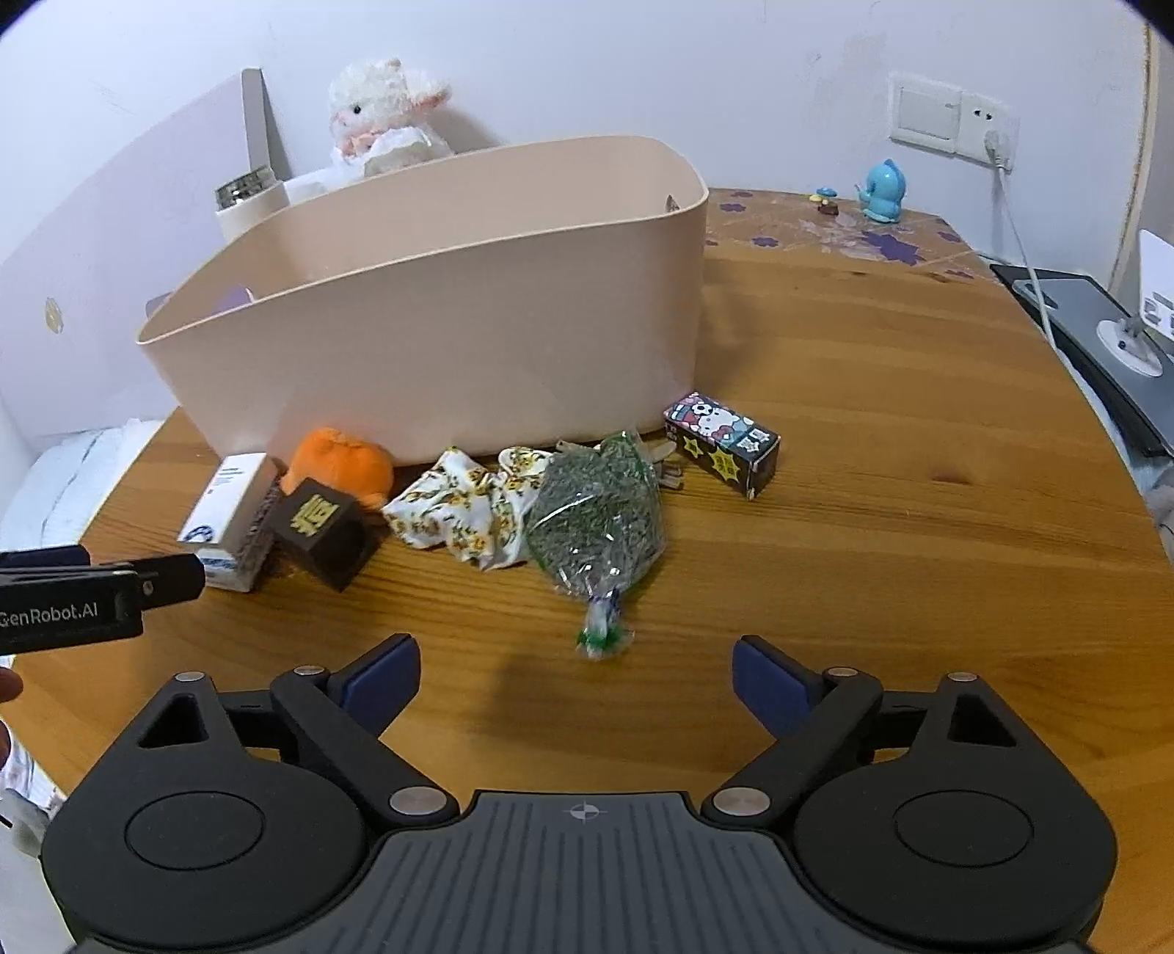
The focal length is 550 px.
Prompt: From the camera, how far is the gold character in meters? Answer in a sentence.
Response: The camera is separated from the gold character by 0.223 metres.

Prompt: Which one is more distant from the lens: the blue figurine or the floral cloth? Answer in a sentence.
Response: In this photo, of the blue figurine and the floral cloth, the more distant one is the blue figurine.

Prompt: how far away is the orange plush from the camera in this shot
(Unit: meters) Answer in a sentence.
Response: In camera coordinates, the orange plush has a depth of 0.237 metres.

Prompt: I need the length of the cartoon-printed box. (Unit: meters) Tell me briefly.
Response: Lengthwise, the cartoon-printed box comes in at around 0.057 metres.

